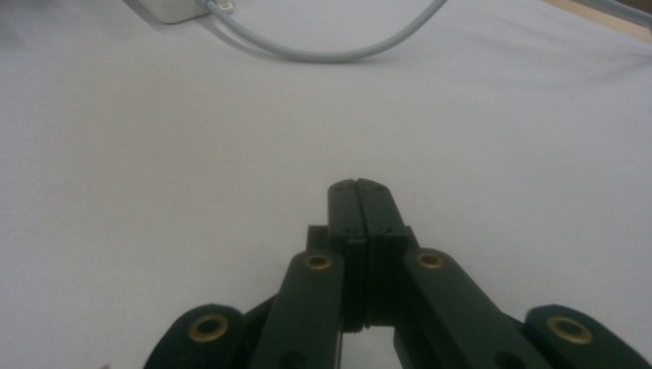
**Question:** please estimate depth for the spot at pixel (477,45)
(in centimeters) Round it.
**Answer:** Approx. 28 cm

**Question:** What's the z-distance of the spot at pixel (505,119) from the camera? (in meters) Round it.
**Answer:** Approx. 0.23 m

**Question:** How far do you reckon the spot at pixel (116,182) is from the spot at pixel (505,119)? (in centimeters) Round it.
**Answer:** Approx. 24 cm

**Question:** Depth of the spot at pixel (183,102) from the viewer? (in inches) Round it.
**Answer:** Approx. 8 in

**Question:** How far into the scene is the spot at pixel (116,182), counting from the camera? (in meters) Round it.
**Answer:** Approx. 0.17 m

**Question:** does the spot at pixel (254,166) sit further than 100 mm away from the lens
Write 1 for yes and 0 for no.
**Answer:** 1

